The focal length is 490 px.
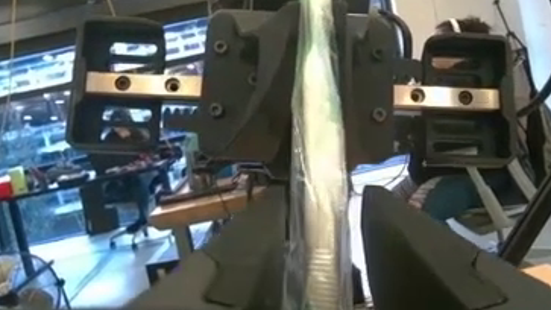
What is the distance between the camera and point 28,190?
3918mm

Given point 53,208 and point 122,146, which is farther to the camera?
point 53,208

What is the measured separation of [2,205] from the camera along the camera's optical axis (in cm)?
406.5

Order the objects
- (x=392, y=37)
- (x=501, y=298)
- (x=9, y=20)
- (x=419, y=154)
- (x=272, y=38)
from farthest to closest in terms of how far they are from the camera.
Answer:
(x=9, y=20), (x=419, y=154), (x=392, y=37), (x=272, y=38), (x=501, y=298)

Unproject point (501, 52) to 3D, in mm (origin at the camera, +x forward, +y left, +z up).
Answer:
(209, -99, 45)

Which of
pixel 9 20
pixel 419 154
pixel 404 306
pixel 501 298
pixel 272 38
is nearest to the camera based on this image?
pixel 501 298

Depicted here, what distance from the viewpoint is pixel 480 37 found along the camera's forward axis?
0.677 ft

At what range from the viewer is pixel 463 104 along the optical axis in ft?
0.68

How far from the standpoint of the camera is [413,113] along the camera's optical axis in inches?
8.13

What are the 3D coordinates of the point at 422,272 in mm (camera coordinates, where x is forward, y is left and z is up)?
(74, -22, -17)

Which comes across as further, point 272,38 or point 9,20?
point 9,20

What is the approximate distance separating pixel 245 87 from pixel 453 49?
96 millimetres

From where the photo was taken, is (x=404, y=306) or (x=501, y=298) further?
(x=404, y=306)

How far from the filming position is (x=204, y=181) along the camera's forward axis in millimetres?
2042

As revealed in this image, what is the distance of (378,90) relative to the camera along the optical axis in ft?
0.60

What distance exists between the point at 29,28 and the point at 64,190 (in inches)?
54.22

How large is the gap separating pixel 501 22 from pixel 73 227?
391.9cm

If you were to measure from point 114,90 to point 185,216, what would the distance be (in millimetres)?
1657

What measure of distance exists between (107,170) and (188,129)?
3.89 meters

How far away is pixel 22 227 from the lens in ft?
13.25

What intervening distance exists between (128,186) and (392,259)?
3971 millimetres

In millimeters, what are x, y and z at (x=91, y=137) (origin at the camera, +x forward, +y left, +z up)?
(203, 75, 7)

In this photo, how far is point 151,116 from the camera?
205mm
